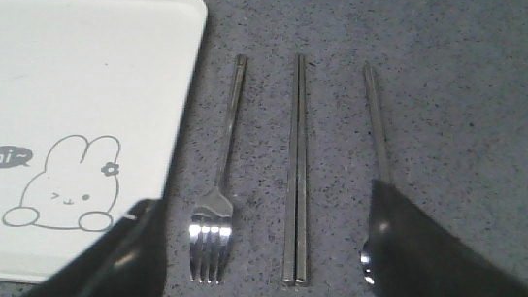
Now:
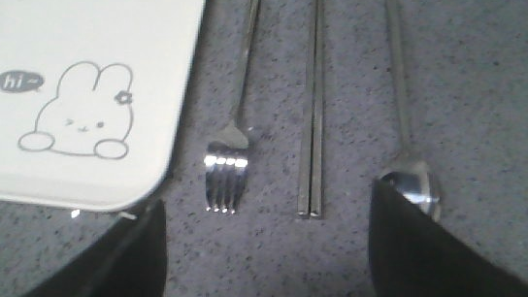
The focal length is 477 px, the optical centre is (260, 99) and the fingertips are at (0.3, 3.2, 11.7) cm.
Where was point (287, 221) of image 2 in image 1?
[273, 290]
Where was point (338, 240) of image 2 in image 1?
out of view
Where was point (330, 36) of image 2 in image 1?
[312, 103]
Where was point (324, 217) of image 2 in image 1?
[310, 284]
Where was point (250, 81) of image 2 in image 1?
[235, 148]
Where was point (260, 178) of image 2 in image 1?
[245, 245]
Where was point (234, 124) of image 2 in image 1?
[219, 192]
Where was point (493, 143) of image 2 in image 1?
[474, 201]
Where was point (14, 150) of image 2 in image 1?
out of view
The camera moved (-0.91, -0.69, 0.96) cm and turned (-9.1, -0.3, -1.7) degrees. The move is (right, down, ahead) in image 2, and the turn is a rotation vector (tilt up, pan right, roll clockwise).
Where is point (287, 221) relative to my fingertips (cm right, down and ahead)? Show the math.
In image 1: (273, 290)
Lens distortion: small
Corrected for the turn = (273, 290) rotated by (9.1, 0.3, 1.7) degrees = (271, 207)
Shift in x = 271 − 287 = -16 px
Pixels from centre = 271 − 260 = 11 px
Depth = (focal length × move right − pixels from centre × move ahead) ÷ shift = (477 × (-0.91) − 11 × 0.96) ÷ (-16) = (-434.07 − 10.56) ÷ (-16) = -444.63 ÷ (-16) = 27.8 cm
Right of the camera = (x − centre x) × depth ÷ focal length = (287 − 260) × 27.8 ÷ 477 = 1.6 cm
Down from the camera = (y − centre y) × depth ÷ focal length = (221 − 99) × 27.8 ÷ 477 = 7.1 cm
Offset = (right, down, depth) − fingertips = (1.6, 7.1, 27.8) − (0.3, 3.2, 11.7) = (1.3, 3.9, 16.1) cm
Is that point where the fingertips would close? no
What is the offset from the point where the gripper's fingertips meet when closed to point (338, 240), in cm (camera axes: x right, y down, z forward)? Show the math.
In image 1: out of view, so can't triangulate
Depth by eye ≈ 26.9 cm
Right of the camera = (x − centre x) × depth ÷ focal length = (338 − 260) × 26.9 ÷ 477 = 4.4 cm
Down from the camera = (y − centre y) × depth ÷ focal length = (240 − 99) × 26.9 ÷ 477 = 8.0 cm
Offset = (right, down, depth) − fingertips = (4.4, 8.0, 26.9) − (0.3, 3.2, 11.7) = (4.1, 4.8, 15.2) cm
Is that point where the fingertips would close? no
